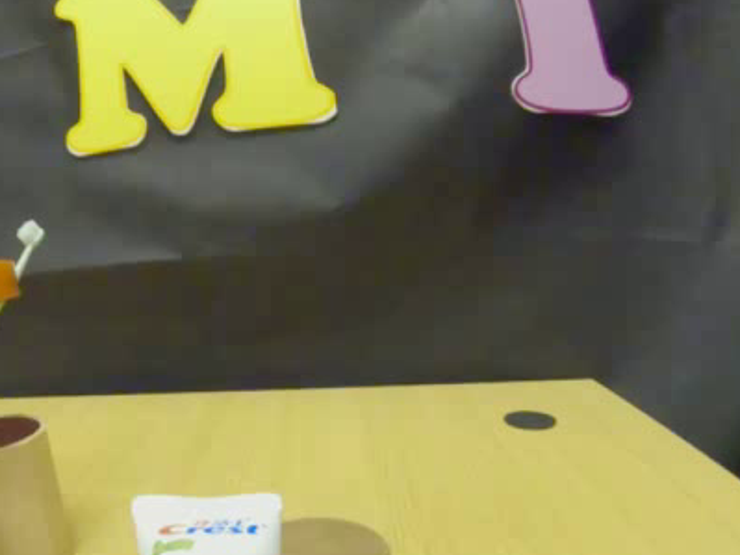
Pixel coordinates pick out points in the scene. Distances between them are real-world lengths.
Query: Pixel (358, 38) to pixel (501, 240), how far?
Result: 0.32 m
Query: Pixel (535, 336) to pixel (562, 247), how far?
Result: 0.12 m
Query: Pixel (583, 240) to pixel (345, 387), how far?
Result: 0.35 m
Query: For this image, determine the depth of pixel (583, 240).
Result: 0.66 m
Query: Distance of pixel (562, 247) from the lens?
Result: 0.67 m
